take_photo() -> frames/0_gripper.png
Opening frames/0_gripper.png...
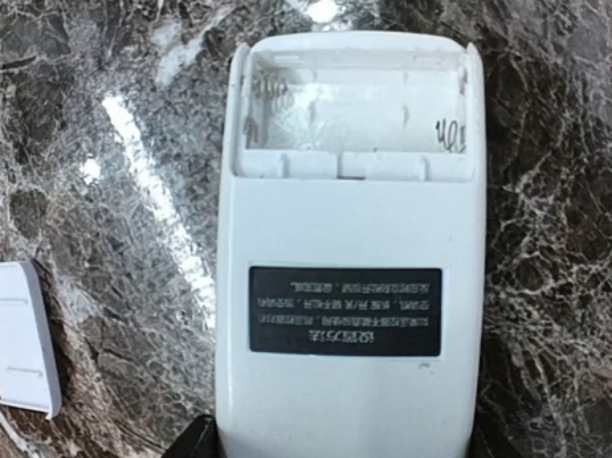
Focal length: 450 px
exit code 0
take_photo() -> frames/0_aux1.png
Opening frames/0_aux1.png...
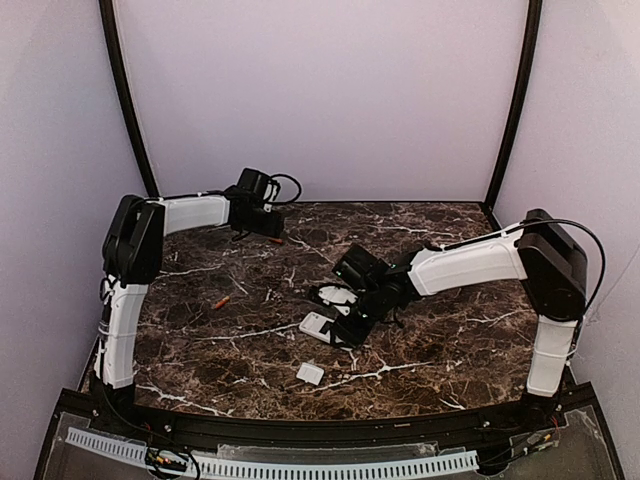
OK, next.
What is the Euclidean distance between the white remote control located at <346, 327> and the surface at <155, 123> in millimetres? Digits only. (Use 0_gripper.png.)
72
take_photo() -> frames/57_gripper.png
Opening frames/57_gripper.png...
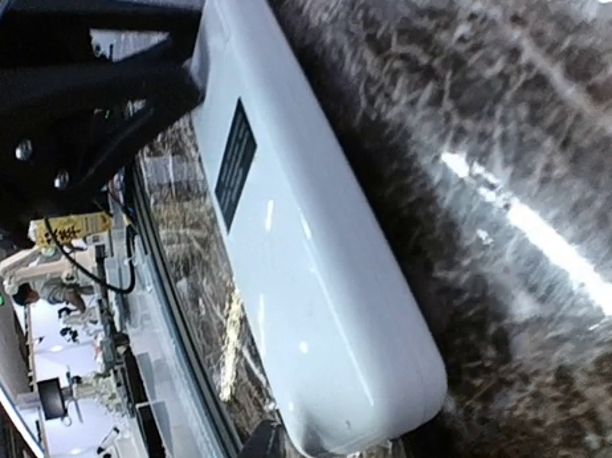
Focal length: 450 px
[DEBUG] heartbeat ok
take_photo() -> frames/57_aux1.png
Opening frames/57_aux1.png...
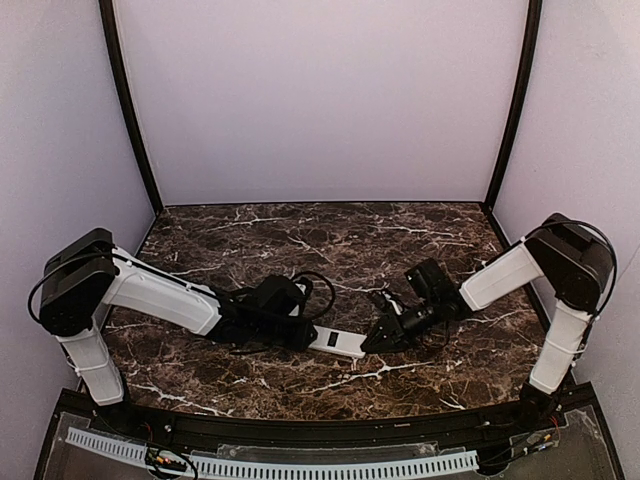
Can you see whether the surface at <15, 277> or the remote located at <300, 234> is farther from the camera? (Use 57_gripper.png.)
surface at <15, 277>
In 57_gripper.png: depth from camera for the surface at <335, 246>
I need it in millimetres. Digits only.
80
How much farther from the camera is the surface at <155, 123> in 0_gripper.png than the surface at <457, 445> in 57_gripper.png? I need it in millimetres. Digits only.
31
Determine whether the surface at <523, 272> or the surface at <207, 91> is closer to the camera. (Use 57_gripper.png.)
surface at <523, 272>
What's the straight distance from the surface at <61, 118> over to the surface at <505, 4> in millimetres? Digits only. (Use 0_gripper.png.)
126
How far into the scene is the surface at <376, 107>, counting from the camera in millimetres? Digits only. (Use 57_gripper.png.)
90
